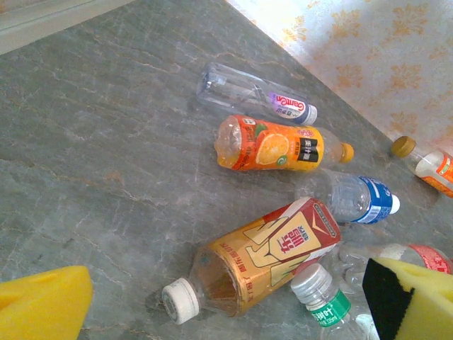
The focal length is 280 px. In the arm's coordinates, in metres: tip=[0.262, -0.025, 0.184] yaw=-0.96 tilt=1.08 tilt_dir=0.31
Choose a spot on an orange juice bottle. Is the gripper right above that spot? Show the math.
Orange juice bottle: pixel (249, 143)
Spot straight below the gripper: (127, 313)
Offset right in the image ~ 0.089 m
Offset up in the image ~ 0.161 m
Image right, in the arm's axes = (cos(yaw), sin(yaw)) = (cos(-0.96), sin(-0.96)) = (0.574, -0.819)
Image up, in the arm's axes = (-sin(yaw), cos(yaw)) = (0.819, 0.574)
Move = offset right * image right + offset up * image up = 0.089 * (0.574, -0.819) + 0.161 * (0.819, 0.574) = (0.183, 0.020) m
New position = tip + move = (0.262, -0.025) + (0.183, 0.020) = (0.445, -0.005) m
Length of the move = sqrt(0.183**2 + 0.020**2) = 0.184 m
Lined up (within 0.02 m)? 0.184 >= 0.02, so no
